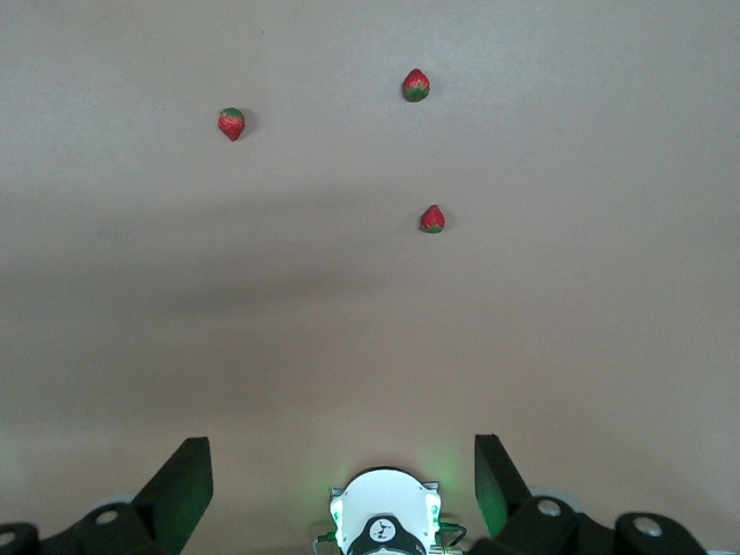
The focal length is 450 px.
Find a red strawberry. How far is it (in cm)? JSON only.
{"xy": [414, 87], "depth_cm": 53.6}
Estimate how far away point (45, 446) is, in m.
0.762
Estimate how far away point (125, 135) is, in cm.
58.1
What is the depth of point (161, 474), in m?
0.124
